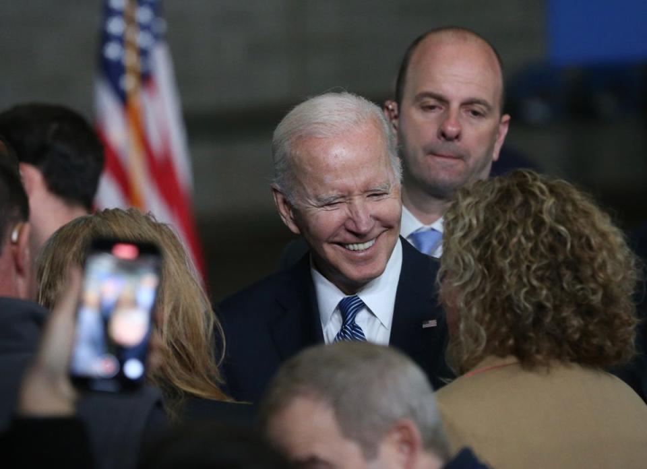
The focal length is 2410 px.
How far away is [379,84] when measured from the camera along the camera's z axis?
25.6 meters

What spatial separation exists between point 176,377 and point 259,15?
20.1m

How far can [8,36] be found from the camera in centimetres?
2239

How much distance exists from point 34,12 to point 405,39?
14.8ft

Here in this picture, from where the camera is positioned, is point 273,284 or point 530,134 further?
point 530,134

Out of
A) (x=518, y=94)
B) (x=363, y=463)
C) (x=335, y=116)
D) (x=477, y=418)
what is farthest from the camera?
(x=518, y=94)

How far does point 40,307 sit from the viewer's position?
4348 mm

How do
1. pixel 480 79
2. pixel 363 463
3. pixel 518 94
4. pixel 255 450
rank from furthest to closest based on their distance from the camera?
pixel 518 94 → pixel 480 79 → pixel 363 463 → pixel 255 450

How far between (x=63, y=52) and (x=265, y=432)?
1970cm

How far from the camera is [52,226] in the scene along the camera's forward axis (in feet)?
24.0

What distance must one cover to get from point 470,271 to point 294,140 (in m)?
1.42

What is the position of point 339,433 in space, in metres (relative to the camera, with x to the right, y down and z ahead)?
(0.02, 0.30, 3.68)

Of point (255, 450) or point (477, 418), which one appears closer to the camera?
point (255, 450)

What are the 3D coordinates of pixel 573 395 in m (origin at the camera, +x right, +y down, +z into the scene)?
(0.48, 0.31, 4.66)

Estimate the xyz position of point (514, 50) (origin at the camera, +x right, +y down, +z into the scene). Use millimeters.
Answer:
(2108, -2033, 26625)

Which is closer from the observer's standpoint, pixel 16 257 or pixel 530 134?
pixel 16 257

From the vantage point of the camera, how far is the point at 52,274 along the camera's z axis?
16.9 feet

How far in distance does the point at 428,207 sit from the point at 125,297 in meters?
4.19

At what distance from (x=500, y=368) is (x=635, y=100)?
80.4 feet

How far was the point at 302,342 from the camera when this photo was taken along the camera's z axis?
616 cm

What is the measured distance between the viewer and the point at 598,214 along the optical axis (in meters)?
4.89

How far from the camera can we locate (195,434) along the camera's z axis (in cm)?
296

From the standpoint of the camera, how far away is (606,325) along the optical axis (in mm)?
4805
